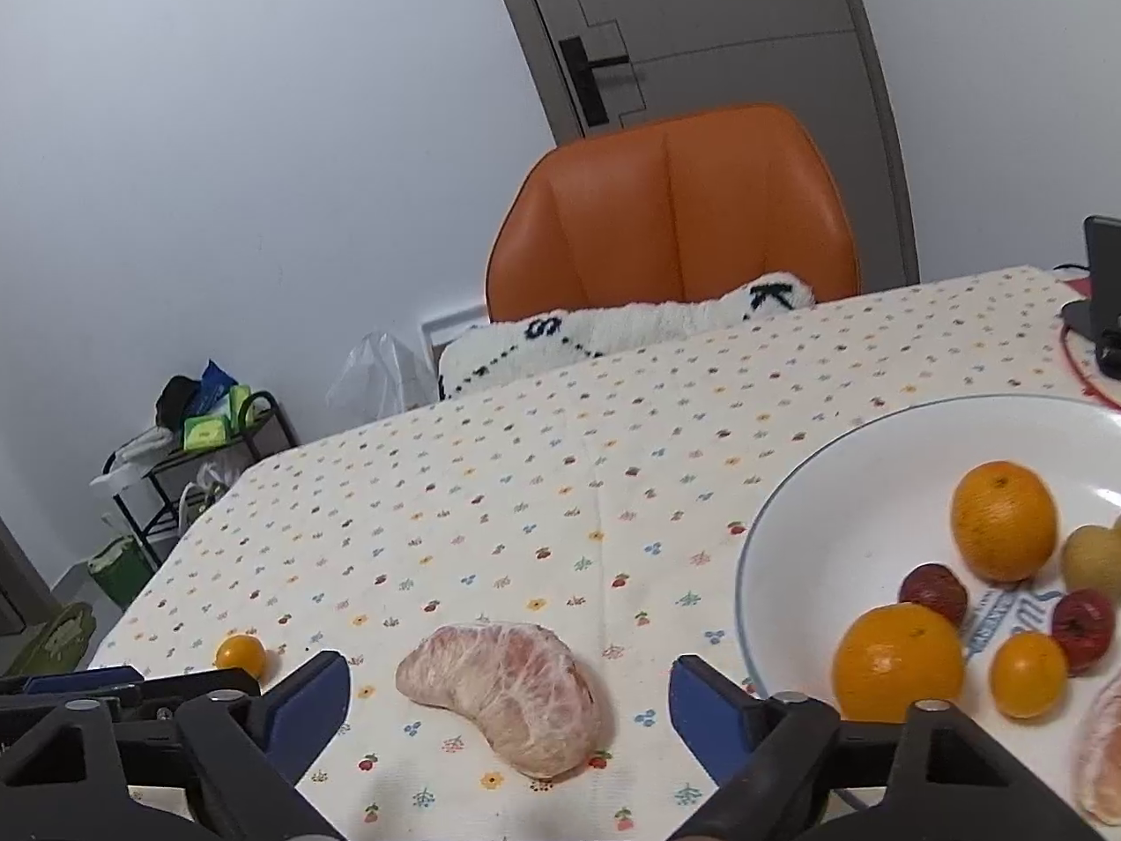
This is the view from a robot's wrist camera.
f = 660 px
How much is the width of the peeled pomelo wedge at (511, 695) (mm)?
Approximately 45mm.
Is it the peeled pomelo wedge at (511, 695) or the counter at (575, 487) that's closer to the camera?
The peeled pomelo wedge is in front.
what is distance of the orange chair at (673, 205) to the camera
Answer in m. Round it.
Somewhere near 0.74m.
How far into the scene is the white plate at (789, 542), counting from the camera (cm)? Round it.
Maybe 21cm.
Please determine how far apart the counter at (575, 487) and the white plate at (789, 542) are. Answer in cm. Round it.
It's about 15cm.
